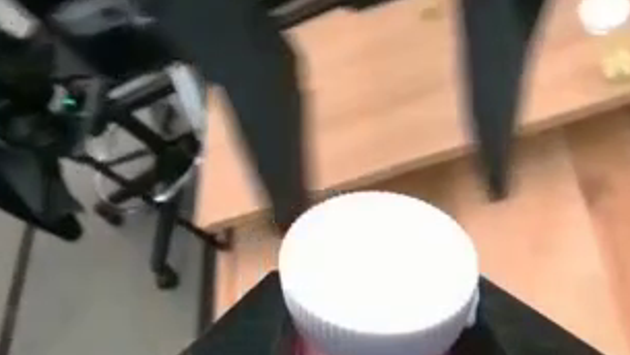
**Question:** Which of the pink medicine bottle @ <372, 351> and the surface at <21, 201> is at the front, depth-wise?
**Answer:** pink medicine bottle @ <372, 351>

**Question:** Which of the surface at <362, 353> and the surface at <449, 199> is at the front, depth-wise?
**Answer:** surface at <362, 353>

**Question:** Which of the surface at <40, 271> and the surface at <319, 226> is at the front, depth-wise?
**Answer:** surface at <319, 226>

